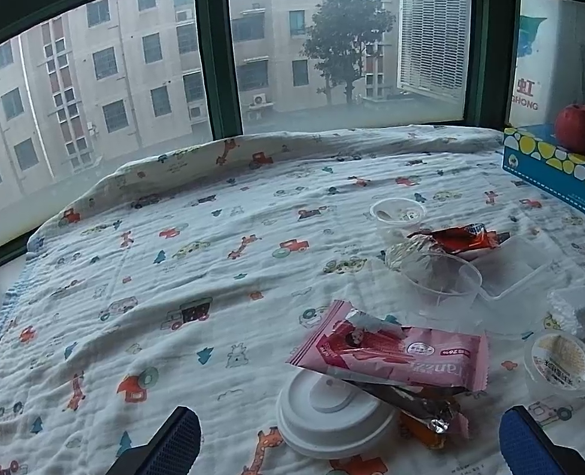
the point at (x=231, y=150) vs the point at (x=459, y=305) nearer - The point at (x=459, y=305).
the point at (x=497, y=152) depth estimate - 70 centimeters.
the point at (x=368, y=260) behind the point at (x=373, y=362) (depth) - 19 centimeters.
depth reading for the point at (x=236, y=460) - 22 centimeters.
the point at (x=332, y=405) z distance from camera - 23 centimeters.
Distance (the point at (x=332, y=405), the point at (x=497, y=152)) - 70 centimeters.
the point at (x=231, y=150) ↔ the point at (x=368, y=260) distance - 37 centimeters.
